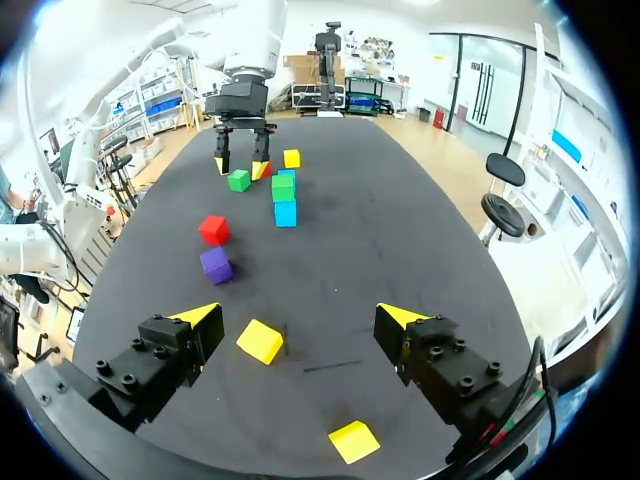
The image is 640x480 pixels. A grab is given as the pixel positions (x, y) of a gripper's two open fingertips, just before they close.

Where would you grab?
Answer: [[201, 278], [238, 261]]

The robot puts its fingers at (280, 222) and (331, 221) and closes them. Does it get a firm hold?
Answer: No

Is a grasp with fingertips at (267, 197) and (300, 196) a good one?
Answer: Yes

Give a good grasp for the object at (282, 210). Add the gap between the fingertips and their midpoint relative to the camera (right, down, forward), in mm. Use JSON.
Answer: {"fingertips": [[266, 202], [302, 200]], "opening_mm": 52, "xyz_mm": [-32, -46, 303]}

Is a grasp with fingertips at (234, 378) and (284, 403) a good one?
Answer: No

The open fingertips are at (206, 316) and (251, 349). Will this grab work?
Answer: No

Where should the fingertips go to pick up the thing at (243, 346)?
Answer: [[243, 363], [279, 325]]

